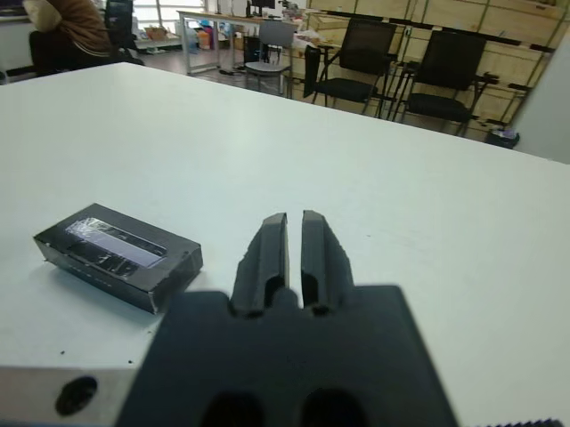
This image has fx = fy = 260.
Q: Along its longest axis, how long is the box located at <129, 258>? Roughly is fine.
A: 5 in end to end.
